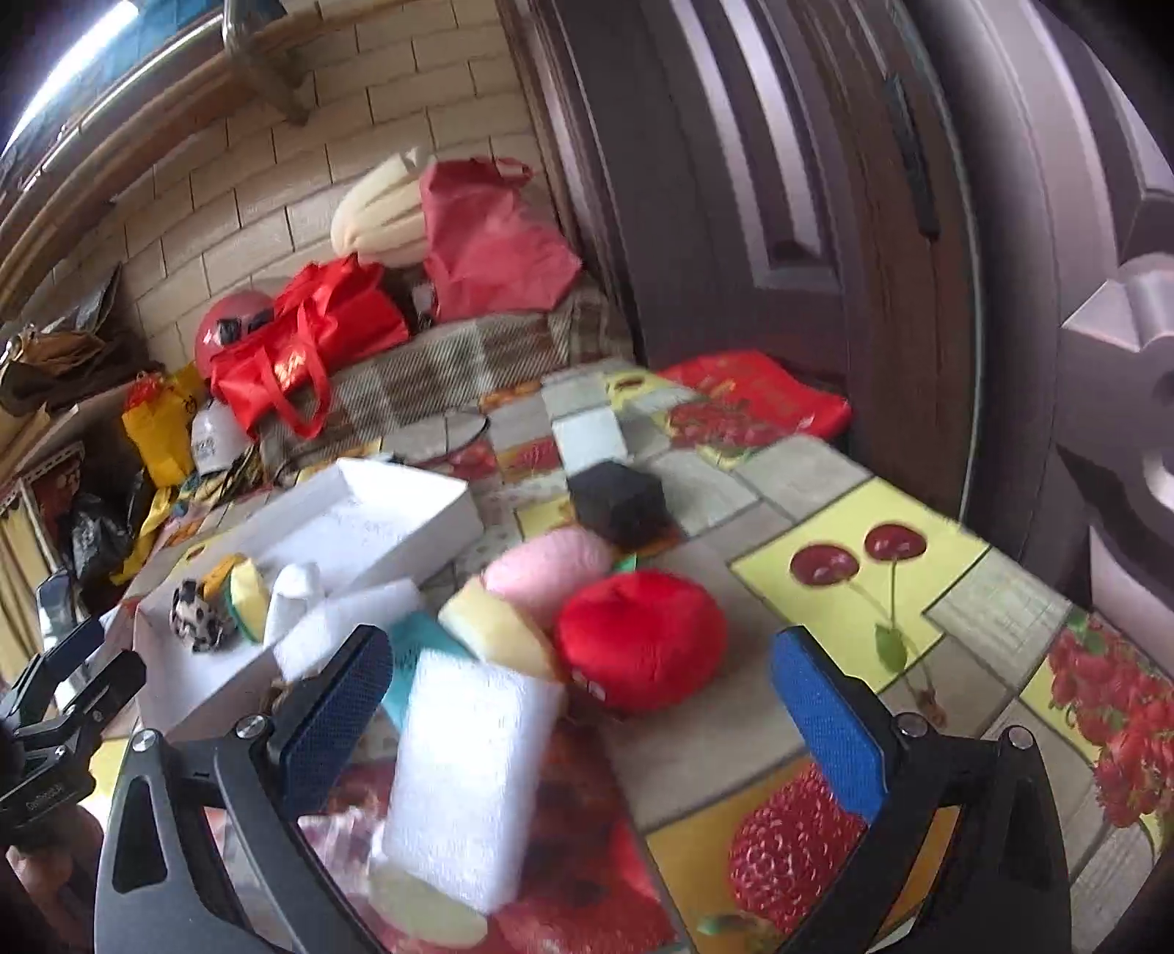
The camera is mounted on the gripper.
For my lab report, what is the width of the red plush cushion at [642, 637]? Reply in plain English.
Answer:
The span of the red plush cushion at [642, 637] from edge to edge is 6.2 cm.
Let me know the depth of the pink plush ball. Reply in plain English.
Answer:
The z-distance from the camera to the pink plush ball is 22.3 cm.
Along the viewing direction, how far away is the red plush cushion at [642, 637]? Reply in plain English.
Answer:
The red plush cushion at [642, 637] appears at a camera distance of 15.7 cm.
